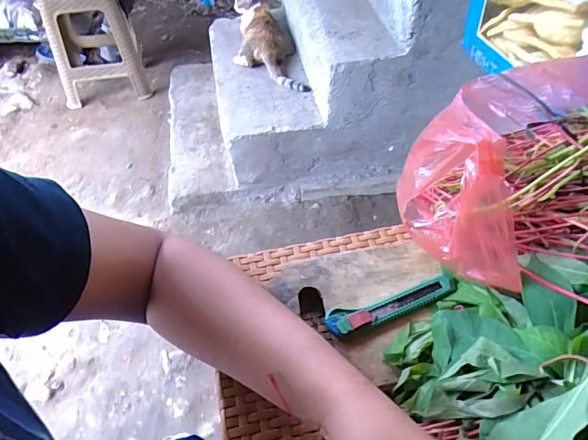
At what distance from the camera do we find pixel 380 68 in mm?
1282

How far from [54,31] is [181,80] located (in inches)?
22.67

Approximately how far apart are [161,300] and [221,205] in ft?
3.867

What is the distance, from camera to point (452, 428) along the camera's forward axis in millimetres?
332

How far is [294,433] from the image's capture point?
385 mm

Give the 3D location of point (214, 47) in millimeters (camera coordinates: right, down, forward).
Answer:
(-336, -727, 1799)

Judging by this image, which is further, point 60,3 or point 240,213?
point 60,3

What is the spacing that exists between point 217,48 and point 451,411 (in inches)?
68.35

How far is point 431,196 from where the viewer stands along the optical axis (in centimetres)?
43.8

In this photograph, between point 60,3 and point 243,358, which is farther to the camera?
point 60,3

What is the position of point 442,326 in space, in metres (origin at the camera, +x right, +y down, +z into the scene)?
(0.142, 0.101, 0.407)

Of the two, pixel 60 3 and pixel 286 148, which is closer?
pixel 286 148

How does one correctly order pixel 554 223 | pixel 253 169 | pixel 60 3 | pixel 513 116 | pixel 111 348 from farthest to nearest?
pixel 60 3, pixel 253 169, pixel 111 348, pixel 513 116, pixel 554 223

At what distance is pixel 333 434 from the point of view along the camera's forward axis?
0.877 ft

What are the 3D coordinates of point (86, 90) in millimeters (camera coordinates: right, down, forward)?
(-1039, -648, 2139)

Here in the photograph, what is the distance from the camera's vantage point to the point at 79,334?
122.1cm

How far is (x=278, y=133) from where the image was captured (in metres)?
1.384

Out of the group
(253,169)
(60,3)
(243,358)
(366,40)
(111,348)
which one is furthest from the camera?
(60,3)

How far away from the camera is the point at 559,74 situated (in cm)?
42.5

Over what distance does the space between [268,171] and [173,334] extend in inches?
45.14

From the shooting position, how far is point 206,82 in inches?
81.20

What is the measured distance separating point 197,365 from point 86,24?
209.8 cm

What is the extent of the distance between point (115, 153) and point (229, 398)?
1.678 m
